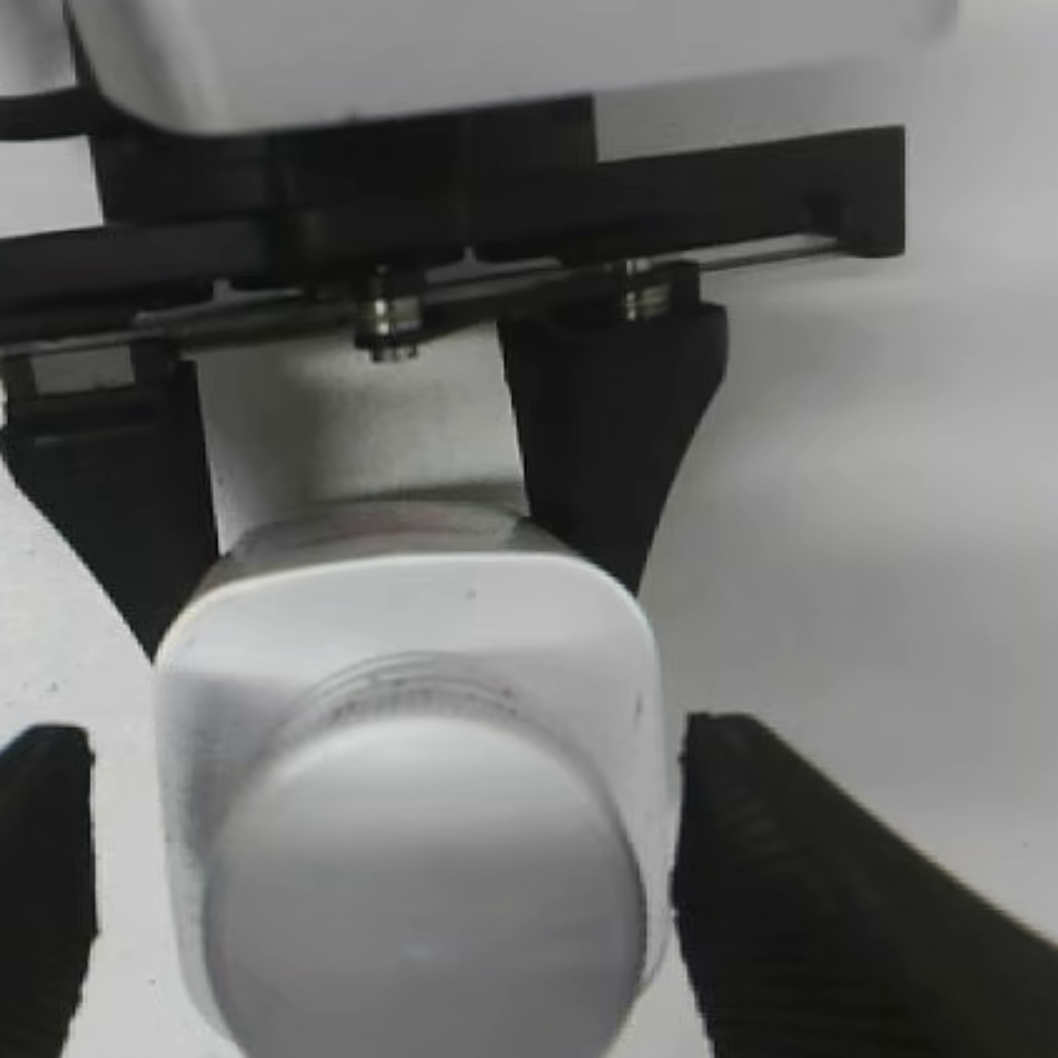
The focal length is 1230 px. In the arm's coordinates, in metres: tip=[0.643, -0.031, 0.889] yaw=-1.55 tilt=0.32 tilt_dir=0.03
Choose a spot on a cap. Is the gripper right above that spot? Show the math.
Cap: pixel (429, 953)
Where the gripper would land: (389, 813)
Offset right in the picture ~ 0.003 m
Offset up in the picture ~ -0.005 m
Picture right, in the arm's axes = (cos(yaw), sin(yaw)) = (cos(-1.55), sin(-1.55)) = (0.021, -1.000)
Picture up, in the arm's axes = (-sin(yaw), cos(yaw)) = (1.000, 0.021)
Move = offset right * picture right + offset up * picture up = 0.003 * (0.021, -1.000) + (-0.005) * (1.000, 0.021) = (-0.005, -0.003) m
Target = tip + move = (0.643, -0.031) + (-0.005, -0.003) = (0.638, -0.034) m
Distance to move = sqrt((-0.005)**2 + (-0.003)**2) = 0.006 m
Lined up (within 0.02 m)? 0.006 < 0.02, so yes
